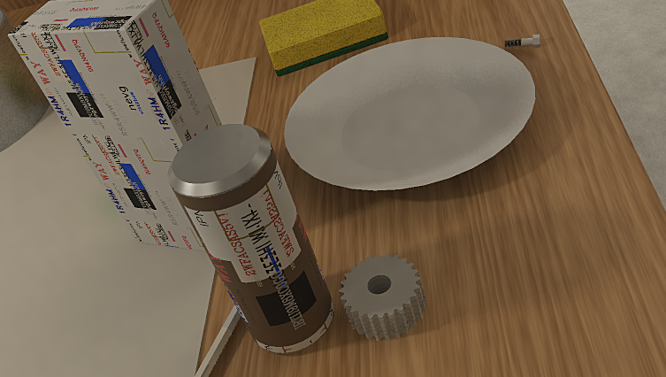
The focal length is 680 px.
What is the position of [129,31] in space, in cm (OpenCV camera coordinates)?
(-10.7, -8.3, 35.4)

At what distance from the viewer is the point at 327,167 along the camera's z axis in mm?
490

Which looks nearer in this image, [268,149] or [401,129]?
[268,149]

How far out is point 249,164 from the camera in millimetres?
315

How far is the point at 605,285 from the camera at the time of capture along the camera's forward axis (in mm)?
377

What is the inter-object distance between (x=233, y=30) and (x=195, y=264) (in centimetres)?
34.6

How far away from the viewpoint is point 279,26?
648 mm

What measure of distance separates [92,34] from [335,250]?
0.20 m

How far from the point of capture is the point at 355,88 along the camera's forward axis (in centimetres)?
56.8

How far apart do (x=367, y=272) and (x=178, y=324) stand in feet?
0.42

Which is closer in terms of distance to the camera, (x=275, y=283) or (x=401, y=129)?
(x=275, y=283)

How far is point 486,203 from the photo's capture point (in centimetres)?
44.5

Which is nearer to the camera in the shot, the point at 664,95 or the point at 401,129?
the point at 401,129

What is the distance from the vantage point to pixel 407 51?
1.885 ft

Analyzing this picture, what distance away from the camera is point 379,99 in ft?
1.83

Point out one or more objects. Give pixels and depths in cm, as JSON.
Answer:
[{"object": "gear", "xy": [388, 305], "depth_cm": 37.7}, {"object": "bolt", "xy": [524, 42], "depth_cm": 56.3}, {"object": "can", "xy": [253, 234], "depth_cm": 33.0}, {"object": "box", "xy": [123, 99], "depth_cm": 39.2}]

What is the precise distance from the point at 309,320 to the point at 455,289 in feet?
0.29

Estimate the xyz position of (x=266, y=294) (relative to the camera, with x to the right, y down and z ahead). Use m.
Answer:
(-0.035, 0.056, 0.357)
